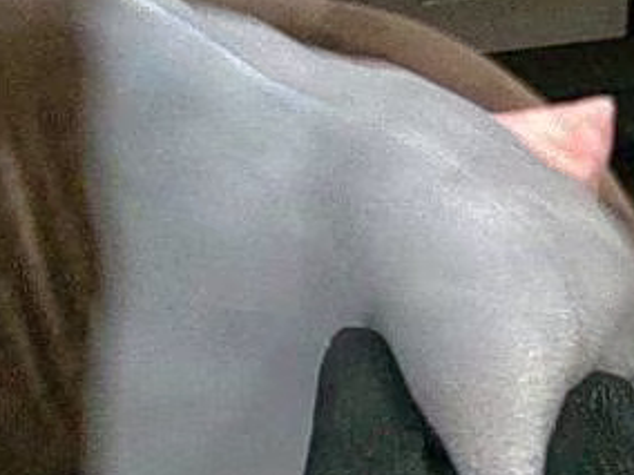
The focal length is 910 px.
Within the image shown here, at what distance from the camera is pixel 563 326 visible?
0.239 ft

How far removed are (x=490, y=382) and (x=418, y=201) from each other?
0.082ft

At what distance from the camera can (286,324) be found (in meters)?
0.11

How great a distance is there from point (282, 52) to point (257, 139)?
0.03m

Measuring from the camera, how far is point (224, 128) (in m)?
0.13

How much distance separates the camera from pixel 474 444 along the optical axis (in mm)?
67

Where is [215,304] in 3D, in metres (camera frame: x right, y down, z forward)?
(-0.014, 0.010, 0.130)

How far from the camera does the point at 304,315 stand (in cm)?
10.8

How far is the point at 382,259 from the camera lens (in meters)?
0.09

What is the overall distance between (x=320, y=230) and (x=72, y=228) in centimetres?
63.5

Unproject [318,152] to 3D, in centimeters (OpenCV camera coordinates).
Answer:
(0.0, -1.0, 11.4)

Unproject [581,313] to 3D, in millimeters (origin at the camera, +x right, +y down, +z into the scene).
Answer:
(23, 7, 76)

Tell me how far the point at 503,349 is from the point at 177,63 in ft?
0.29

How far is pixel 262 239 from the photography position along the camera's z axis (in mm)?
122

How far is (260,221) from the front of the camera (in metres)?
0.12

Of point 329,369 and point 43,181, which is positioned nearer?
point 329,369

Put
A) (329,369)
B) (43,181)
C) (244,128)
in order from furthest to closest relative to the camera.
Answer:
(43,181), (244,128), (329,369)

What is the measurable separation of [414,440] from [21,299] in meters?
0.69

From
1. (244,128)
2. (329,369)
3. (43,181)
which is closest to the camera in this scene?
(329,369)

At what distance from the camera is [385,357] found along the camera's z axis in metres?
0.08
